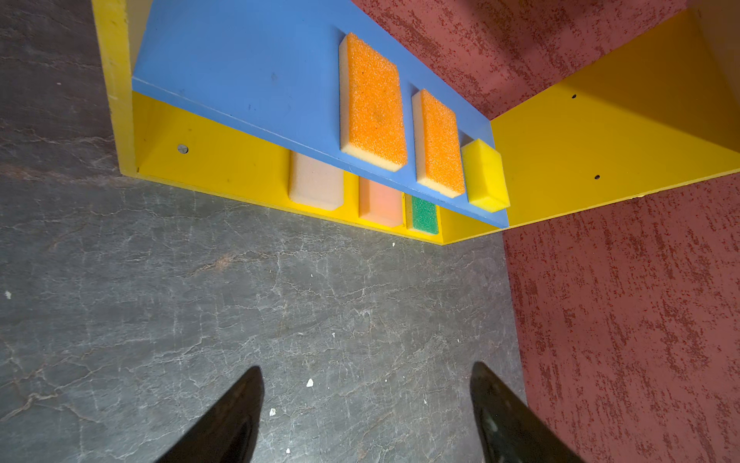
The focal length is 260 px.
Sideways adjustment for the orange sponge located at x=374, y=137?
0.9 cm to the right, more or less.
L/R offset to the blue board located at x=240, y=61 from the tips?
9.3 cm to the left, roughly.
fingers to the yellow sponge located at x=486, y=191 how far
I'd put it at 32.4 cm.
For the tool to point directly at the orange sponge located at x=374, y=137, does it move up or down in the camera picture?
Shift up, then it points at the orange sponge located at x=374, y=137.
